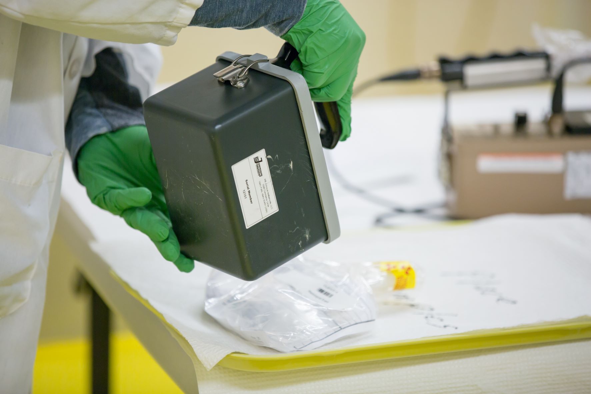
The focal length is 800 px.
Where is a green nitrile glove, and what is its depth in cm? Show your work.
Location: (130, 186)
Edges: (97, 135), (185, 271)
Apparent span = sqrt((185 - 97)**2 + (271 - 135)**2) = 162 px
Actual span ~ 19.9 cm
Depth = focal length * actual span / apparent span = 800 * 19.9 / 162 = 98.3 cm
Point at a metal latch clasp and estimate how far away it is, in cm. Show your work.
Location: (236, 72)
Edges: (218, 80), (268, 59)
Apparent span = sqrt((268 - 218)**2 + (80 - 59)**2) = 54 px
Actual span ~ 5.6 cm
Depth = focal length * actual span / apparent span = 800 * 5.6 / 54 = 83.0 cm
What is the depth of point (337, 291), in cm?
90.2
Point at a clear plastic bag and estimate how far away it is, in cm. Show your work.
Location: (294, 305)
Edges: (205, 306), (374, 303)
Apparent span = sqrt((374 - 205)**2 + (306 - 303)**2) = 169 px
Actual span ~ 18.8 cm
Depth = focal length * actual span / apparent span = 800 * 18.8 / 169 = 89.0 cm
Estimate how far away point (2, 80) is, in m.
0.830
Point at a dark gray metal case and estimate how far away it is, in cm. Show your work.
Location: (229, 139)
Edges: (205, 68), (276, 265)
Apparent span = sqrt((276 - 205)**2 + (265 - 68)**2) = 209 px
Actual span ~ 21.4 cm
Depth = focal length * actual span / apparent span = 800 * 21.4 / 209 = 81.9 cm
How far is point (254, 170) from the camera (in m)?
0.795
